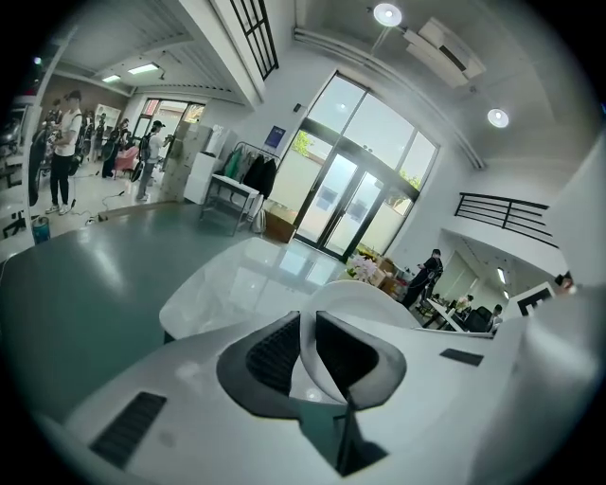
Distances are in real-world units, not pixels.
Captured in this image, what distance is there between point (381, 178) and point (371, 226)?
125.3 cm

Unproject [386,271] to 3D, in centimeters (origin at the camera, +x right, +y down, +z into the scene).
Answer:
(194.1, 70.6, 312.9)

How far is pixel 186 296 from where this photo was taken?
257 millimetres

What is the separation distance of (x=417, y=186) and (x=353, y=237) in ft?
7.674

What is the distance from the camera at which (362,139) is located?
112.67 inches

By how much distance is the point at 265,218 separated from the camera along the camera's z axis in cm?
278.3

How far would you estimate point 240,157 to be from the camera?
8.079 feet

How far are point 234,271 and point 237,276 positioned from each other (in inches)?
0.88

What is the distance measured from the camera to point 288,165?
9.990 feet

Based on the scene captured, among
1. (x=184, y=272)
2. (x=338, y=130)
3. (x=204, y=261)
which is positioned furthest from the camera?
(x=338, y=130)

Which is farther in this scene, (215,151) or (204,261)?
(215,151)

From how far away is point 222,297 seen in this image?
0.315m

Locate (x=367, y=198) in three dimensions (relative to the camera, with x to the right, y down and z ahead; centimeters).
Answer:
(154.4, -109.0, 331.8)

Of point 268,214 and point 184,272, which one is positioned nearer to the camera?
point 184,272

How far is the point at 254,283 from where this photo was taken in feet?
1.393

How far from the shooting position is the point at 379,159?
300.6cm

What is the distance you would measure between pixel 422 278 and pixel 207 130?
5.643 metres
